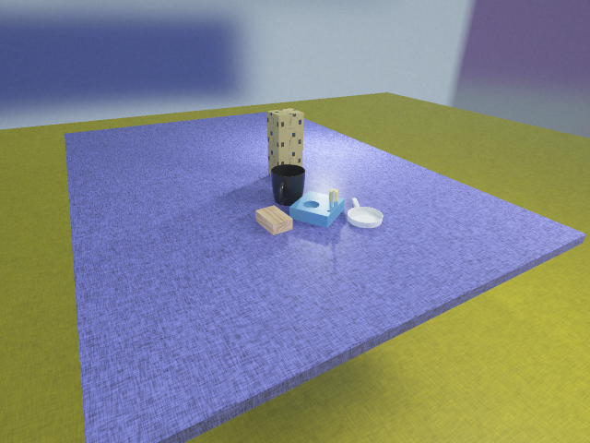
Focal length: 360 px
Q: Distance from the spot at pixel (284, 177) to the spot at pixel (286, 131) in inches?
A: 7.9
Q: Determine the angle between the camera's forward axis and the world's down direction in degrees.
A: 61
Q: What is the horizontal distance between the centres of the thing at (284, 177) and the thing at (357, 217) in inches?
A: 9.1
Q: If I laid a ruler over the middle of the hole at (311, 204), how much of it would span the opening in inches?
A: 1.7
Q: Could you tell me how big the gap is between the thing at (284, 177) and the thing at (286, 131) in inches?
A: 3.3
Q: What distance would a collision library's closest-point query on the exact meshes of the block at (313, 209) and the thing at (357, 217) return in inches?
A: 0.9
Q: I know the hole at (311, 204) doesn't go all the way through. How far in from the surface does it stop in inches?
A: 0.4
